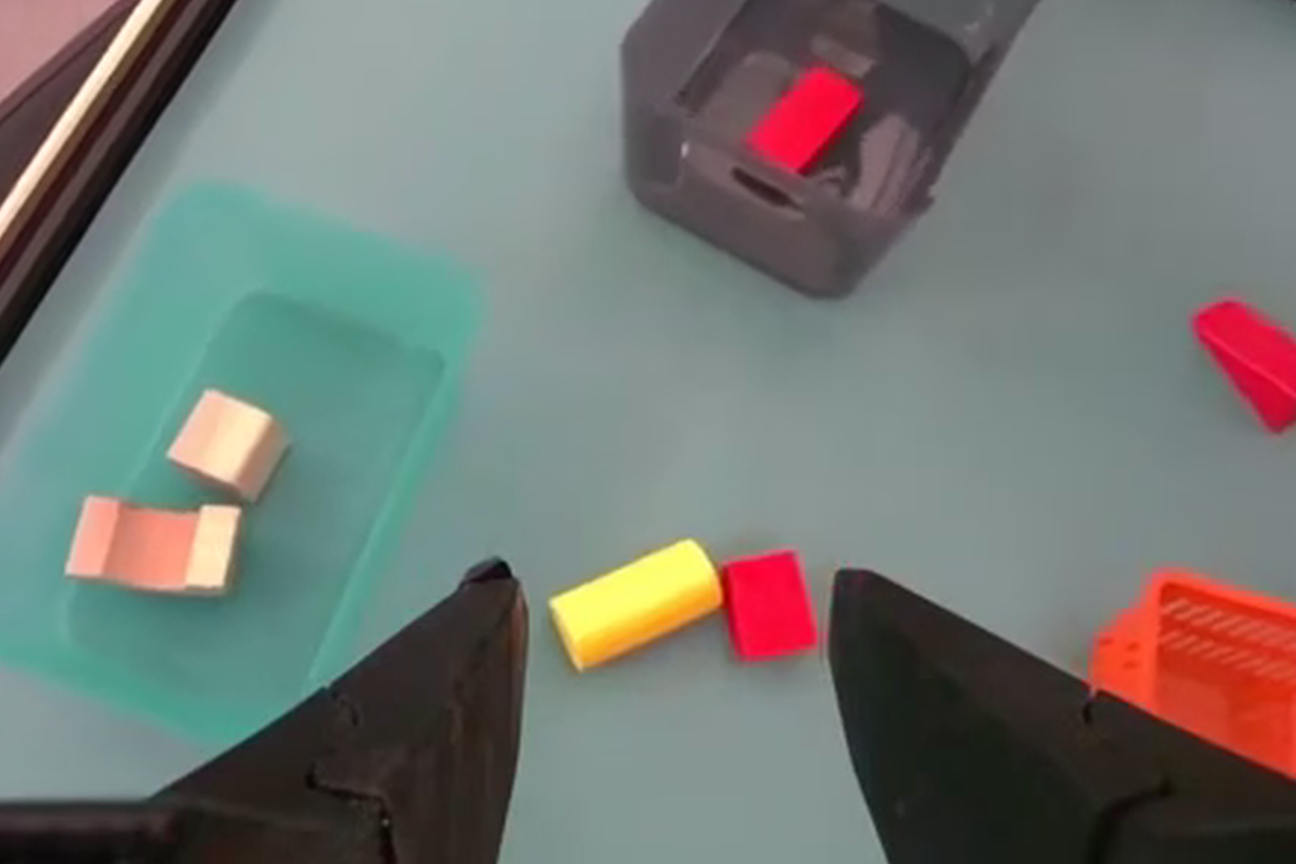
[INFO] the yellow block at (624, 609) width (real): 3 cm
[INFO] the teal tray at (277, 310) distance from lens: 41 cm
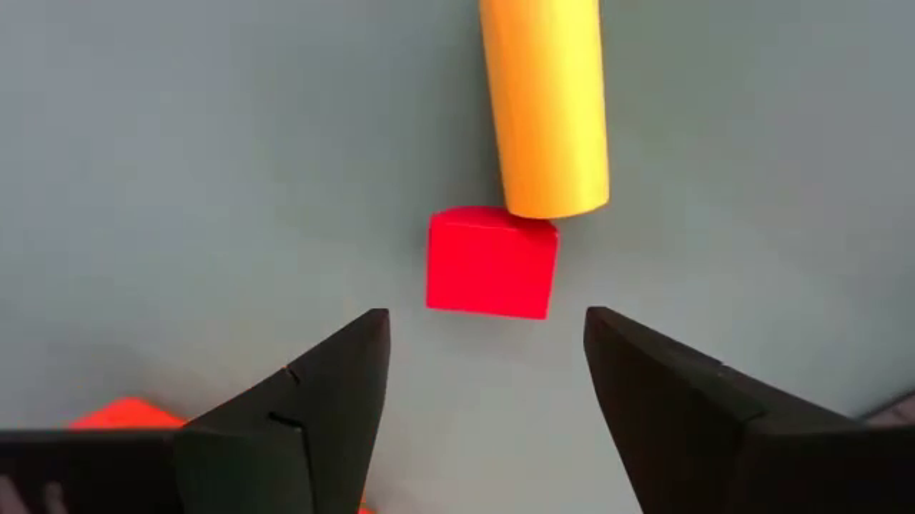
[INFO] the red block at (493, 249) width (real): 4 cm
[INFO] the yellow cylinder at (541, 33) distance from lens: 11 cm
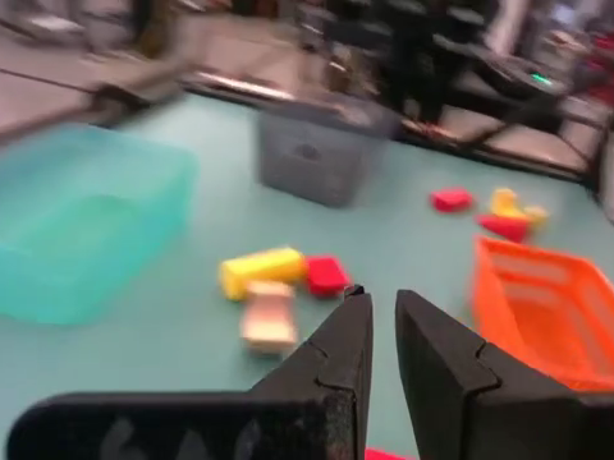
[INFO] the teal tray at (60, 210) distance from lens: 37 cm
